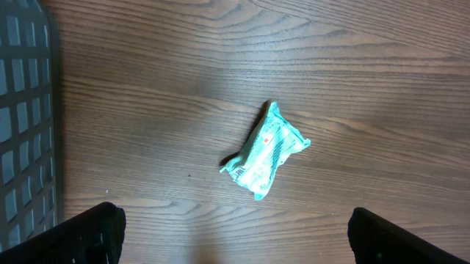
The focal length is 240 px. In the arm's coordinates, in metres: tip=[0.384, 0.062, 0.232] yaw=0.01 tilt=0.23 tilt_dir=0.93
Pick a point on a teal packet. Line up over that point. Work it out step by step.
Teal packet: at (276, 140)
Spot straight below the gripper: (209, 110)
Gap right in the image ≈ 0.085 m
Gap up in the image ≈ -0.035 m
Image right, in the arm's axes = (cos(yaw), sin(yaw)) = (cos(0.01), sin(0.01)) = (1.000, 0.010)
Image up, in the arm's axes = (-sin(yaw), cos(yaw)) = (-0.010, 1.000)
Move = gap right × image right + gap up × image up = 0.085 × (1.000, 0.010) + (-0.035) × (-0.010, 1.000) = (0.085, -0.034) m
Target = tip + move = (0.384, 0.062) + (0.085, -0.034) = (0.469, 0.028) m
Length of the move = √(0.085² + (-0.034)²) = 0.092 m
Lined up before the move (within 0.02 m)? 0.092 ≥ 0.02, so no
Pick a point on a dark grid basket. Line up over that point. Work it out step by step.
Dark grid basket: at (31, 213)
Spot straight below the gripper: (209, 110)
Gap right in the image ≈ -0.182 m
Gap up in the image ≈ -0.086 m
Image right, in the arm's axes = (cos(yaw), sin(yaw)) = (cos(0.01), sin(0.01)) = (1.000, 0.010)
Image up, in the arm's axes = (-sin(yaw), cos(yaw)) = (-0.010, 1.000)
Move = gap right × image right + gap up × image up = -0.182 × (1.000, 0.010) + (-0.086) × (-0.010, 1.000) = (-0.181, -0.088) m
Target = tip + move = (0.384, 0.062) + (-0.181, -0.088) = (0.203, -0.026) m
Length of the move = √((-0.181)² + (-0.088)²) = 0.201 m
Lined up before the move (within 0.02 m)? 0.201 ≥ 0.02, so no
